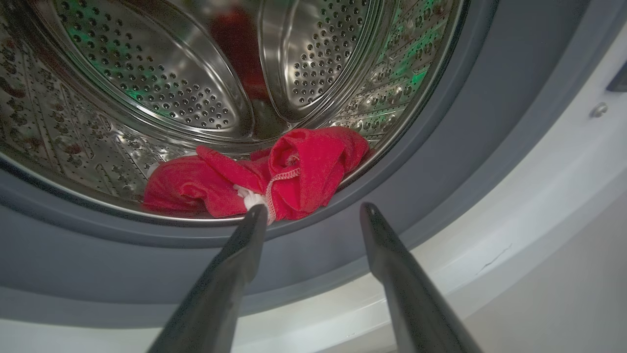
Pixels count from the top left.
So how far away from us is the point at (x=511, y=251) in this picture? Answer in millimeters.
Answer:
~158 millimeters.
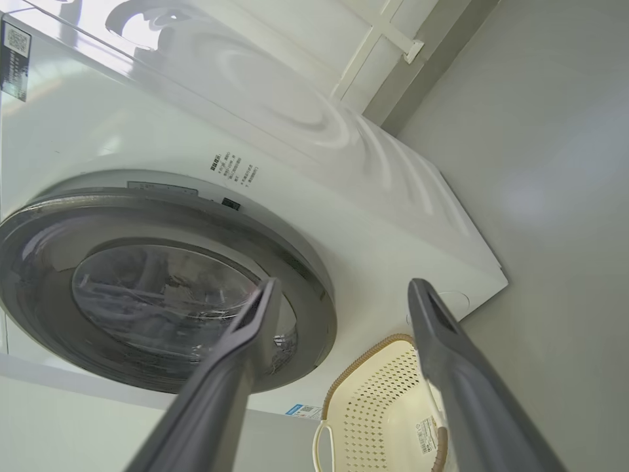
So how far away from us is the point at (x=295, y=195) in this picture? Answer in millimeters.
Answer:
~392 millimeters.
